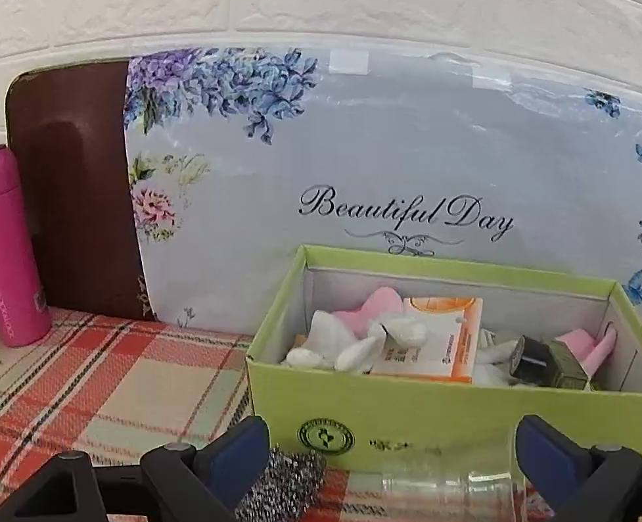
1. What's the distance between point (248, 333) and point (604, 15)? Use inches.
They're about 16.8 inches apart.
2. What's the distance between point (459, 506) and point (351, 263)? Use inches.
They're about 8.4 inches apart.
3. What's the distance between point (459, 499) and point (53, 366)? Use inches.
They're about 14.3 inches apart.
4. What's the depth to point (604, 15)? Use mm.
About 309 millimetres from the camera.
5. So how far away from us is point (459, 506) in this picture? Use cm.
Close to 27.5 centimetres.
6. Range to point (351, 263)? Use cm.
Roughly 40.9 centimetres.
